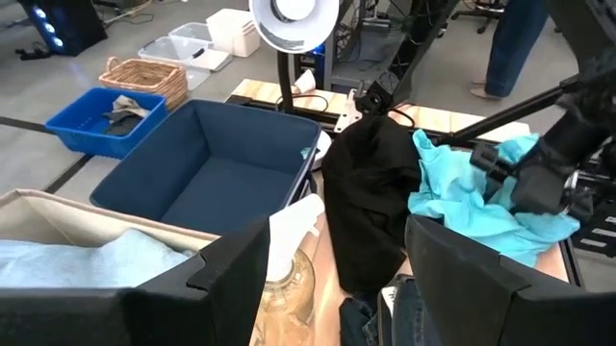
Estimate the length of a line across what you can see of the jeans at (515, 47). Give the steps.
True size ≈ 25.1 cm
Opposite edges: (493, 37), (529, 53)
Size in pixels = √((529 - 493)² + (53 - 37)²) = 39 px
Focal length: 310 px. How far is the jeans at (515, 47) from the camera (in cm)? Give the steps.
Distance from the camera = focal length · true size / size in pixels = 310 · 25.1 / 39 = 199.5 cm
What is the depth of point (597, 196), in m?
0.642
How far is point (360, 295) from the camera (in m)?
0.459
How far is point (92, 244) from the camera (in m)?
0.383
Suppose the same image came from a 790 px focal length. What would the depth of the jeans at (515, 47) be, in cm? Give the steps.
Distance from the camera = focal length · true size / size in pixels = 790 · 25.1 / 39 = 508.4 cm
